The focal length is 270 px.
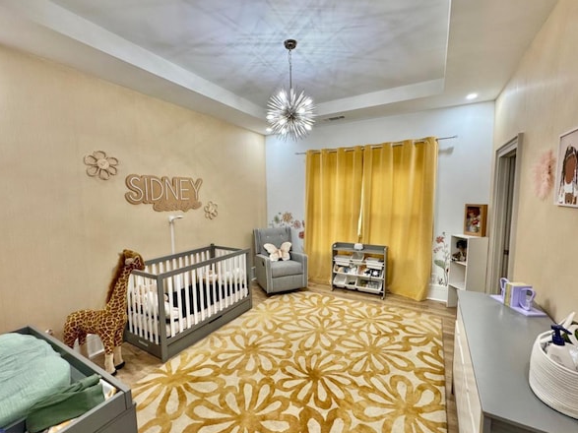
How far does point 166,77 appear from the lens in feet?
8.26

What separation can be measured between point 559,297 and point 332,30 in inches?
89.1

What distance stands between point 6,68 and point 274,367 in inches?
119

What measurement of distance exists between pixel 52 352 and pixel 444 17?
10.9 feet

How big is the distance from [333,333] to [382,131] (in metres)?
2.77

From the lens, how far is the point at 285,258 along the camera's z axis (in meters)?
4.03

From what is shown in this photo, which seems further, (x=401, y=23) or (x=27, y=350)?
(x=401, y=23)

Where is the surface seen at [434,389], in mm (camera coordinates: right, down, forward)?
(1068, 1267, 1921)

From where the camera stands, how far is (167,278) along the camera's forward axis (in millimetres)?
2506

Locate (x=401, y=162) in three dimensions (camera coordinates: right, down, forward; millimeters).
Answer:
(1534, -726, 3631)

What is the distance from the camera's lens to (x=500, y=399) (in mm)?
887

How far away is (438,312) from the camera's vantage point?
10.5ft

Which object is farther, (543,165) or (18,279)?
(18,279)

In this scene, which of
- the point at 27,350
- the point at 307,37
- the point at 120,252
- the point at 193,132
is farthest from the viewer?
the point at 193,132

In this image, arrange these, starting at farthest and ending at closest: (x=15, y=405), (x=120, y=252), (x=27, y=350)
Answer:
(x=120, y=252), (x=27, y=350), (x=15, y=405)

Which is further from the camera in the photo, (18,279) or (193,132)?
(193,132)

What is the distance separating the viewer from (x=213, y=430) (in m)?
1.60

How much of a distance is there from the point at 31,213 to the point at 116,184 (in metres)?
0.70

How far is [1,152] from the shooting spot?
1.93 m

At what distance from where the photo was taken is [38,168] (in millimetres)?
2112

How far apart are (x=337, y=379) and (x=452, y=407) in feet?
2.54

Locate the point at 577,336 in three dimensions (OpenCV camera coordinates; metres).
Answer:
(1.01, 0.42, 0.92)

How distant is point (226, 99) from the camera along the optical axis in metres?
3.20
